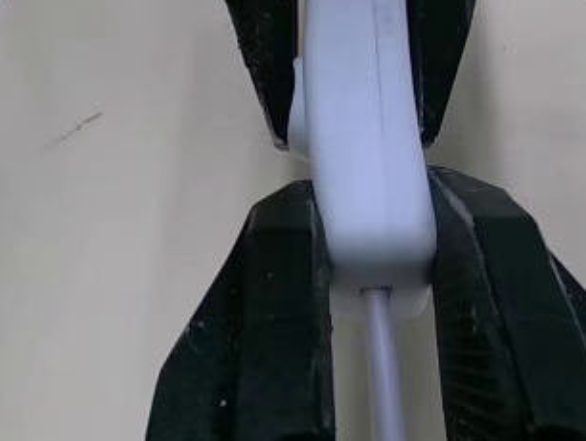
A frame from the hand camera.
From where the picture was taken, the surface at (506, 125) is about 227 millimeters away.
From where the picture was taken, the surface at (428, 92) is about 119 millimeters away.
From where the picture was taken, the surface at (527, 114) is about 229 millimeters away.
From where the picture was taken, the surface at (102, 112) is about 223 millimeters away.
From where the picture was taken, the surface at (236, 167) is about 217 millimeters away.
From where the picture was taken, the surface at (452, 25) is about 118 millimeters away.
